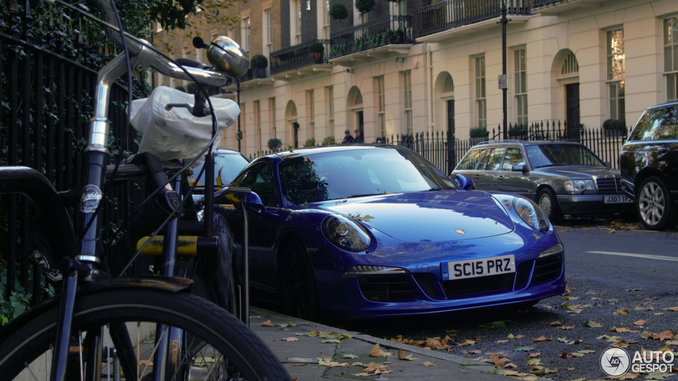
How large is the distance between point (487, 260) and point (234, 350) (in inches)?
166

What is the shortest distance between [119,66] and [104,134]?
0.96 ft

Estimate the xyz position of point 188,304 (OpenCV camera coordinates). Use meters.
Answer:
(-0.35, 0.26, 1.86)

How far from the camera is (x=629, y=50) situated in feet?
70.8

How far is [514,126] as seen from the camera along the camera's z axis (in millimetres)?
25031

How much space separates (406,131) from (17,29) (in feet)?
93.1

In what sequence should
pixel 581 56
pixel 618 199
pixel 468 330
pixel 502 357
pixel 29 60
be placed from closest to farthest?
pixel 29 60 < pixel 502 357 < pixel 468 330 < pixel 618 199 < pixel 581 56

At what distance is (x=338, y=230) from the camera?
594 centimetres

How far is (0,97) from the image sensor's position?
11.6 ft

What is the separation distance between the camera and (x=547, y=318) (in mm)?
6234

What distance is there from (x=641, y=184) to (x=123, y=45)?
12.5 meters

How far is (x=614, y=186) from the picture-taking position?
15156 millimetres

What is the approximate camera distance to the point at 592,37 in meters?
22.7

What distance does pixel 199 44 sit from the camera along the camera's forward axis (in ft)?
7.62

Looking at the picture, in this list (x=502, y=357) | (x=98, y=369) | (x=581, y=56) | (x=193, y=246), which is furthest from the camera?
(x=581, y=56)

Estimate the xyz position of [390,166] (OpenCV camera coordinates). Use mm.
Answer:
(471, -217, 7430)

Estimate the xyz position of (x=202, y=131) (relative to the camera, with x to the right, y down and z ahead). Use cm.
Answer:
(-45, -19, 265)

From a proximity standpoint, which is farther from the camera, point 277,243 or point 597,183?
point 597,183

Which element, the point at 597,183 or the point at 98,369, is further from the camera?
the point at 597,183

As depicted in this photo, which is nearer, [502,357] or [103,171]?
[103,171]

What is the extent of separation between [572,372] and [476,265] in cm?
134

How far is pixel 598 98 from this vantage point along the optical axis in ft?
73.9

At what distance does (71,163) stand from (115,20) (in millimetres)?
2088
